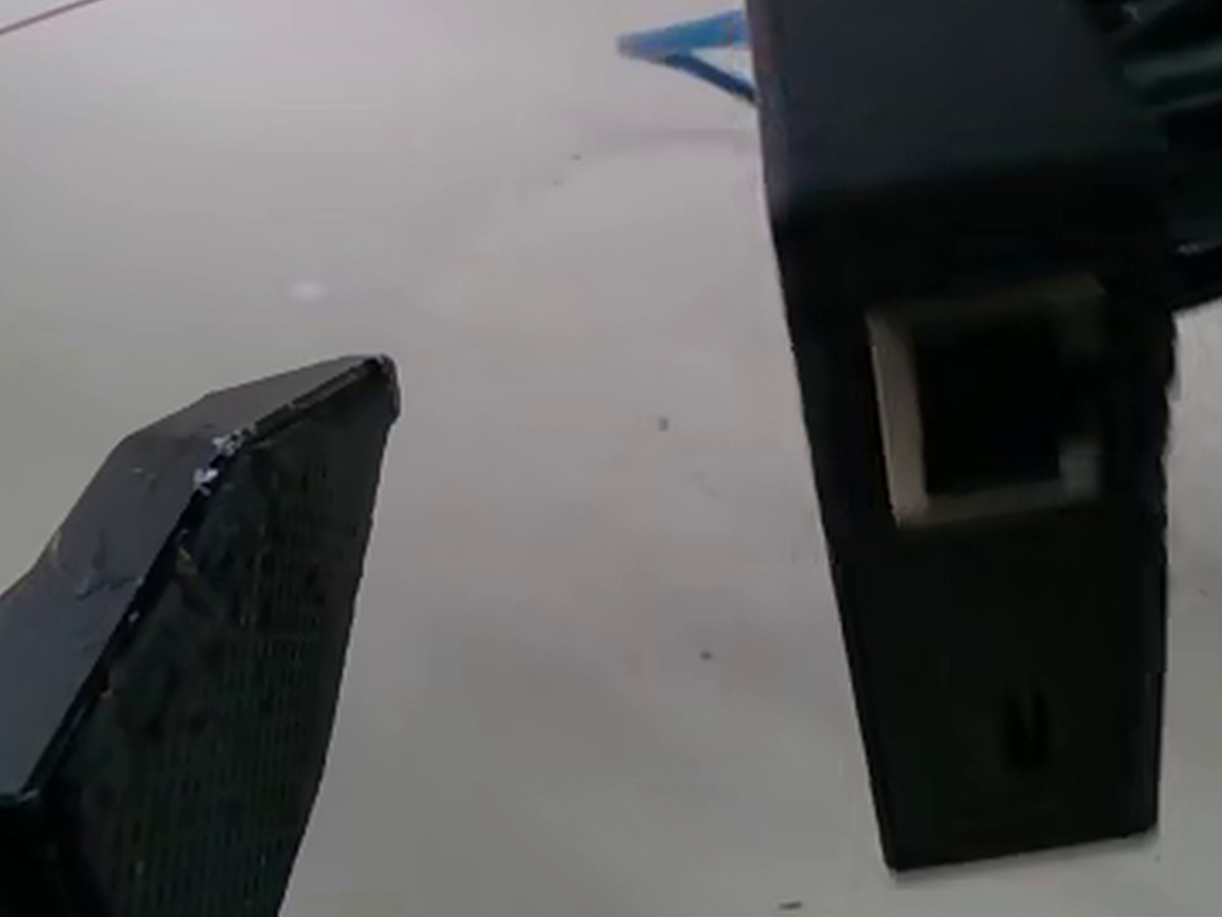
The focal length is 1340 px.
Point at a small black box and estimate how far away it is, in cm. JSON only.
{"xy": [962, 157], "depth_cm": 8.8}
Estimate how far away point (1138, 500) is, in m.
0.095
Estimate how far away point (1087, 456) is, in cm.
9.4
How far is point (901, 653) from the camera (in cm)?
9.9
